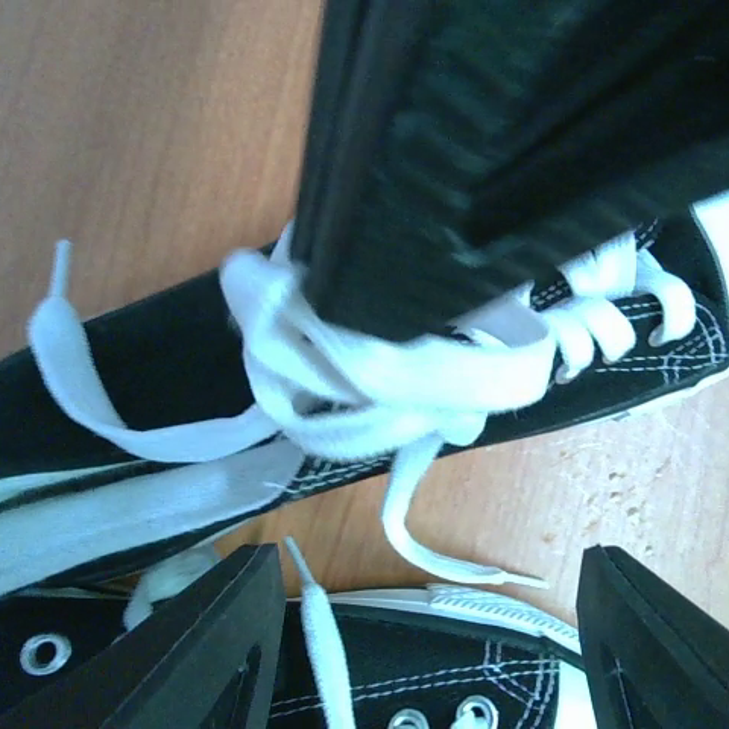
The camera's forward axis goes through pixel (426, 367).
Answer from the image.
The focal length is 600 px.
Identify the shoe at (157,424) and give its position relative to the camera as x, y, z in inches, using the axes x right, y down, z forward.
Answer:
[-2.4, 0.5, 5.3]
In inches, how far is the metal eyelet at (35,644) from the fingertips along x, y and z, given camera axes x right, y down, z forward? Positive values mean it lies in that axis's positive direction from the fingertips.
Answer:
[-3.4, 1.0, 1.3]
